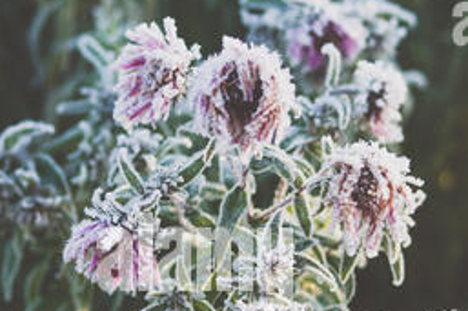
Question: What distance separates the flower cluster at (323, 17) from the camera?
Answer: Its depth is about 17.2 inches.

